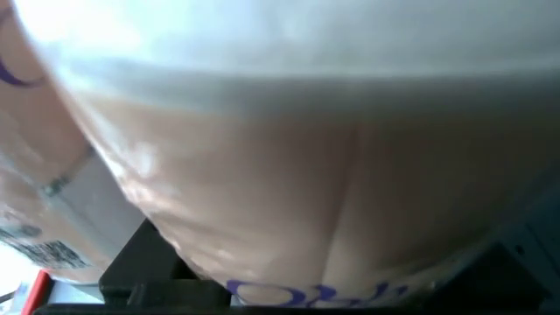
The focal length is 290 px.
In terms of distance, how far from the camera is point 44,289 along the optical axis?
19.2 centimetres
